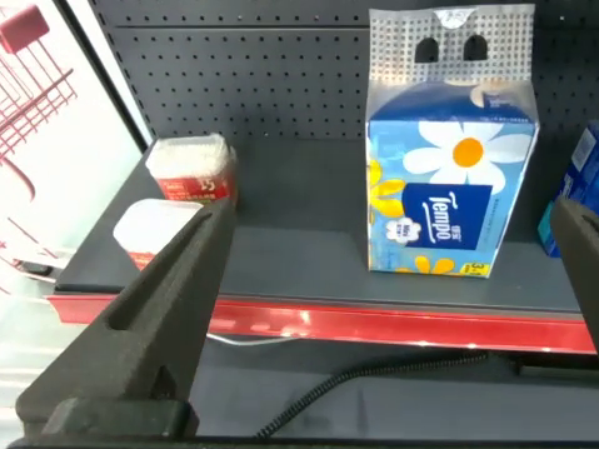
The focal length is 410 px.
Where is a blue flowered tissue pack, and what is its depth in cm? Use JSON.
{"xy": [450, 105], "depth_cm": 32.5}
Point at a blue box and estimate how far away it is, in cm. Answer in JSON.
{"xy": [453, 131], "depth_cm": 32.4}
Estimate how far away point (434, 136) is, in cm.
32.8
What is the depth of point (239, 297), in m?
0.451
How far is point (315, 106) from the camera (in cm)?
60.3
